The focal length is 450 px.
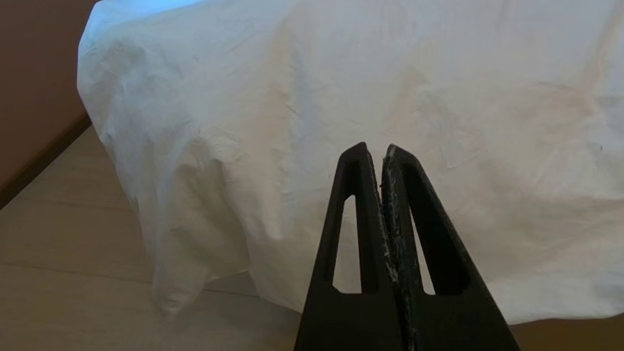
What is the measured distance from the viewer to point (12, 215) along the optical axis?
1115mm

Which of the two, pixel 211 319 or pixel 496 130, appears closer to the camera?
pixel 496 130

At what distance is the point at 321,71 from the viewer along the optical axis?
16.72 inches

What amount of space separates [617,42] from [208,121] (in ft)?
1.30

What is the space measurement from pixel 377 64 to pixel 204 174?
0.20 m

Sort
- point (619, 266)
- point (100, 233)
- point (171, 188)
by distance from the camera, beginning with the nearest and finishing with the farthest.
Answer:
point (619, 266), point (171, 188), point (100, 233)

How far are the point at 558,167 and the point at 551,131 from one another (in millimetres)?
33

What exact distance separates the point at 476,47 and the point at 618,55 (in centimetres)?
13.2

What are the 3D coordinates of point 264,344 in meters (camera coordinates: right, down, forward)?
(-0.086, 0.306, 0.820)

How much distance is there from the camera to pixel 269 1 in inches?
18.35

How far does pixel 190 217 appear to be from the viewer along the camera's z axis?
0.50 m

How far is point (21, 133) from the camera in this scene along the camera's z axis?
118.6 centimetres

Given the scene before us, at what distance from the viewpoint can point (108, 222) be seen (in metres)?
1.07

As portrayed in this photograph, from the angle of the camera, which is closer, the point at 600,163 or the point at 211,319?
the point at 600,163

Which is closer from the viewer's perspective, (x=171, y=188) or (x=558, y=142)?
(x=558, y=142)

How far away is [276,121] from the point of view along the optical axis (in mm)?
434

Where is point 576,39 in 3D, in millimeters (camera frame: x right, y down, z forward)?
(253, -131, 411)

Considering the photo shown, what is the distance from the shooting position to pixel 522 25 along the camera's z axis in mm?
424

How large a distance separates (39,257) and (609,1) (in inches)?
44.26

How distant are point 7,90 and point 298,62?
1.00 m

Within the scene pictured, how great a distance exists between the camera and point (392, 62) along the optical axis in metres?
0.41

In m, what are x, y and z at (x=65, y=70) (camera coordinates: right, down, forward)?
(-0.681, -0.292, 1.301)

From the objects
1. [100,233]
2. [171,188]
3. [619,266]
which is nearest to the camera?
[619,266]
